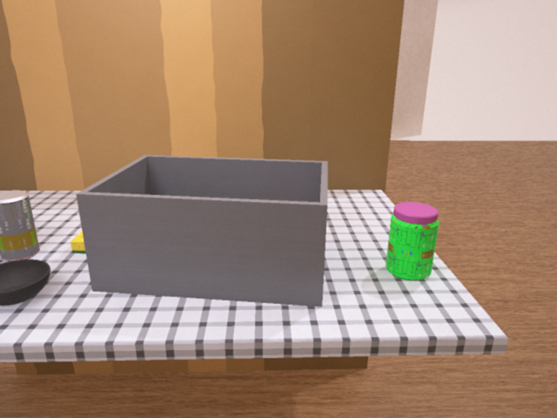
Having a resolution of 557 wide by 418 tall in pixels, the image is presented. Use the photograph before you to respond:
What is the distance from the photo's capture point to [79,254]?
83.0 cm

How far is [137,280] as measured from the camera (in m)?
0.69

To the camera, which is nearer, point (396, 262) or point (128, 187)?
point (396, 262)

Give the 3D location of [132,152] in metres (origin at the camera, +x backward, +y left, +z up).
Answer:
(-1.172, 0.402, 0.155)

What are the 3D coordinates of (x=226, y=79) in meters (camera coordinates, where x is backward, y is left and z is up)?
(-1.114, 0.136, 0.339)

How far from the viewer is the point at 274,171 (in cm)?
85.9

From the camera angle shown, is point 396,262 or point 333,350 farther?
point 396,262

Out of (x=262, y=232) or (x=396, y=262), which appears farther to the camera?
(x=396, y=262)

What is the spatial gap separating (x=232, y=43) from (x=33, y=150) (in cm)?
61.5

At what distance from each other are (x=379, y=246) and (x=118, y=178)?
1.719ft

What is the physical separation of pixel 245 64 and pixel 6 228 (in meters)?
0.67

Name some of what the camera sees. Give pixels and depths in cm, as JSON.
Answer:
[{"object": "jar", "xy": [412, 240], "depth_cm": 71.5}, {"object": "can", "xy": [16, 226], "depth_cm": 77.9}]

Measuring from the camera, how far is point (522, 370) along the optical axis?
4.793 ft

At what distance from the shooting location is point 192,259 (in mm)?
663

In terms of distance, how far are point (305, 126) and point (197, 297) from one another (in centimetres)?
63.7

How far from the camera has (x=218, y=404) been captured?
1.31 meters

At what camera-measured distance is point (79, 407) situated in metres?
1.29

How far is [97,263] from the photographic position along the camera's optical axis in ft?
2.25
